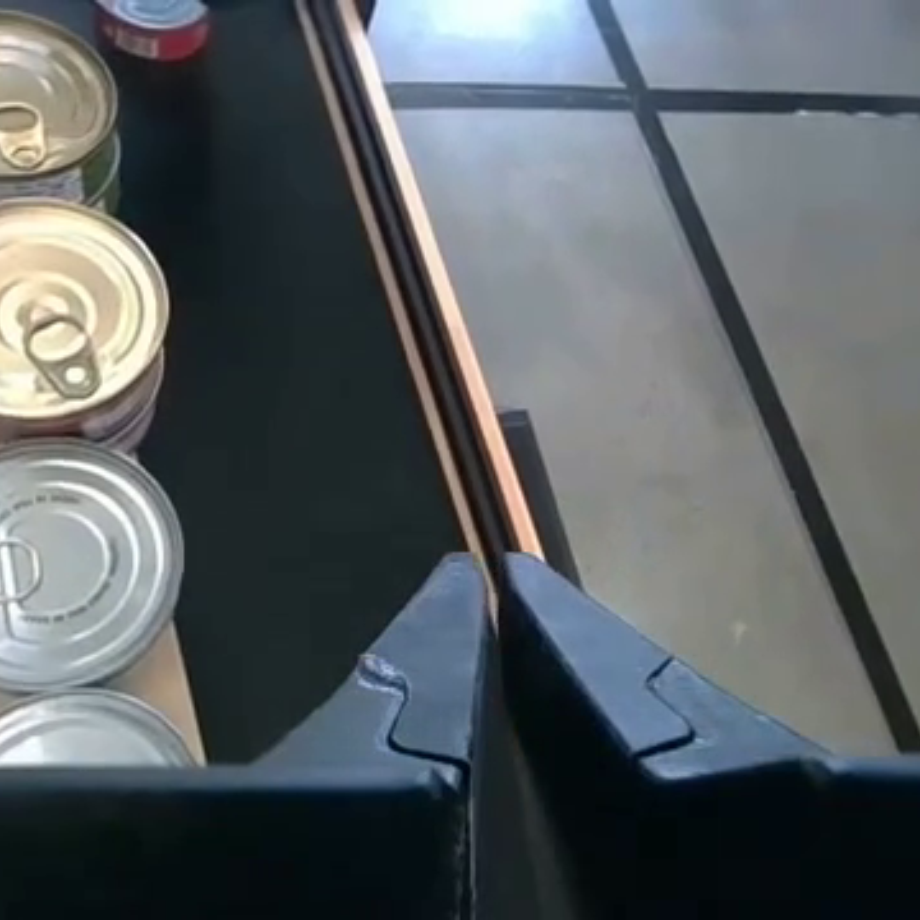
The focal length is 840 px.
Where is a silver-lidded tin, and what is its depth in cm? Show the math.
Location: (49, 535)
Endpoints: (33, 443), (58, 688)
Size in pixels = sqrt((58 - 33)^2 + (688 - 443)^2) = 246 px
True size ≈ 8.3 cm
Distance from the camera = focal length * true size / size in pixels = 840 * 8.3 / 246 = 28.3 cm
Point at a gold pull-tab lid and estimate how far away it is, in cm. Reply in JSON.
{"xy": [70, 374], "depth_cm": 28.5}
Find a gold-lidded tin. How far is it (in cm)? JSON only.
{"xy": [3, 98], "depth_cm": 34.3}
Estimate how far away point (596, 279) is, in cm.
178.1
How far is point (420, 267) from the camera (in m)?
0.613
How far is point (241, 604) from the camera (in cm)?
49.5
